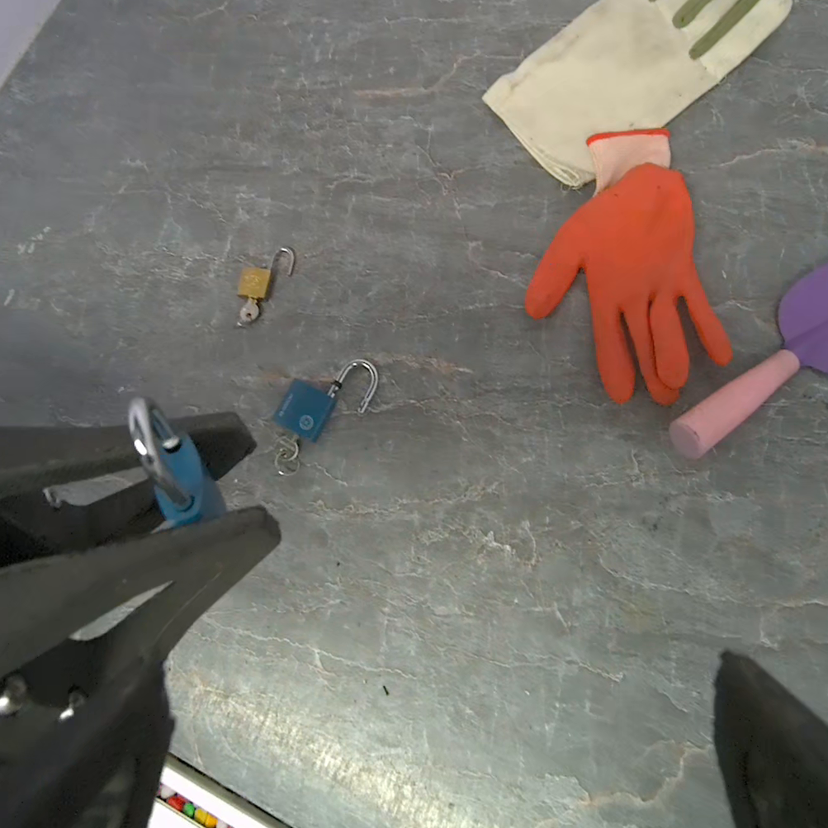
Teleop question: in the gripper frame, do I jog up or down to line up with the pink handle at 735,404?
In the tool frame, the vertical direction toward the pink handle at 735,404 is down.
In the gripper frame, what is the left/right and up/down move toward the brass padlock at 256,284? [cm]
It's 14.9 cm left and 6.2 cm down in the gripper's frame.
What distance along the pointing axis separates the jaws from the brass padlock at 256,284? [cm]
I'd say 38.7 cm.
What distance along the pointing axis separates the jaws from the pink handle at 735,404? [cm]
I'd say 24.5 cm.
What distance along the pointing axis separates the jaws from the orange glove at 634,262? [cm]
I'd say 33.3 cm.
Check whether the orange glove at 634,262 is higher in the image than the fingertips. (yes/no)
Yes.
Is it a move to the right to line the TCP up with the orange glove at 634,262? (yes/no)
Yes.
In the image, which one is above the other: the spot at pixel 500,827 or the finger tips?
In the image, the finger tips are above the spot at pixel 500,827.
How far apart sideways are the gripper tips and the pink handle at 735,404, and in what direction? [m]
From here, 0.193 m right.
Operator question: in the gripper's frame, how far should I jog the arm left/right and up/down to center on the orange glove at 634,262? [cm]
The sideways and vertical offset from the gripper's axis to the orange glove at 634,262 is 14.7 cm right and 2.9 cm down.
